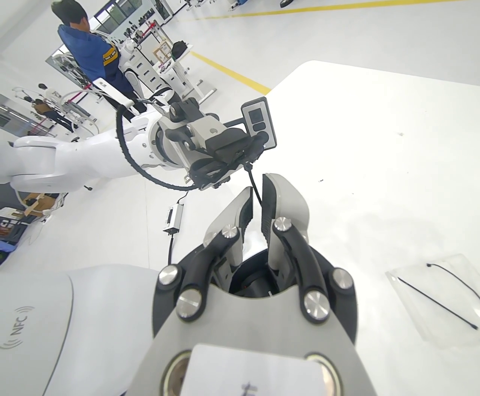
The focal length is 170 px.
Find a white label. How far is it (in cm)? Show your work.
Pixel: (217, 371)
Edges: (187, 370), (321, 370)
Size in pixels = 321 - 187 = 134 px
Actual size ~ 3.6 cm
Depth = focal length * actual size / size in pixels = 170 * 3.6 / 134 = 4.6 cm
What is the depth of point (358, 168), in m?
0.401
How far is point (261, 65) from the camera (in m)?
2.390
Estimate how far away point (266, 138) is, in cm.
23.5
